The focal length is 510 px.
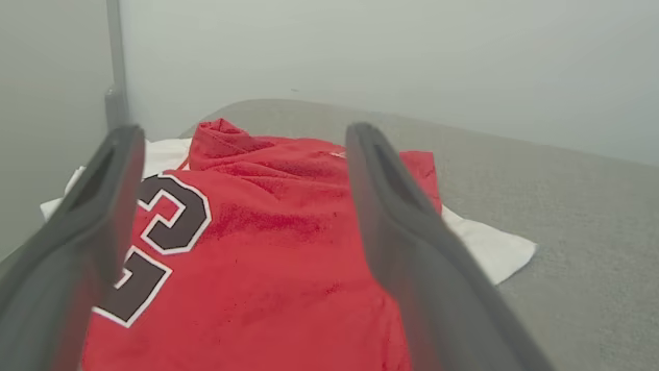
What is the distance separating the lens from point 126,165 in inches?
3.46

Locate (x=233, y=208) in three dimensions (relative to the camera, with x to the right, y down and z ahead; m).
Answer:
(-0.065, 0.016, 0.342)

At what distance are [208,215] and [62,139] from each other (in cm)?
58.6

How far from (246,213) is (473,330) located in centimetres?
28.6

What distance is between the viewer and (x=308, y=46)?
761 mm

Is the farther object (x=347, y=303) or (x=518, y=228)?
(x=518, y=228)

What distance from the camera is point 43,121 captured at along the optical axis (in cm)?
73.9

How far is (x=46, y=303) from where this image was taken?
0.216ft

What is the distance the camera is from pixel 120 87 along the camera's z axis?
900 millimetres

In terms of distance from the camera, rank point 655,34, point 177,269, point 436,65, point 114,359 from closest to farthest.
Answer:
point 114,359
point 177,269
point 655,34
point 436,65

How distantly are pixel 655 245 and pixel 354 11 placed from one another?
47.2 cm

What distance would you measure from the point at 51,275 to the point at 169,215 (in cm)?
26.7

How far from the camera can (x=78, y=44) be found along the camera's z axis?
763 millimetres

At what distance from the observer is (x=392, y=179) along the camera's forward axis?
9.0 centimetres

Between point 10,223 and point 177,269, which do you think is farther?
point 10,223

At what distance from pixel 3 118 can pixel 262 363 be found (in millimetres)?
597

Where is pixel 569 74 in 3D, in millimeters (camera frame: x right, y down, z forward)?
(302, -141, 670)

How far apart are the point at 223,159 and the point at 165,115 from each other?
0.604 meters

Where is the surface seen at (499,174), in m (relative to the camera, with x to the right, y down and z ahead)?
(0.142, -0.011, 0.455)

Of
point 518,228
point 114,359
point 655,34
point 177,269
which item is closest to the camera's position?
point 114,359

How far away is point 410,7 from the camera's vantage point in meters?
0.685

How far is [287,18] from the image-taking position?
2.454 ft
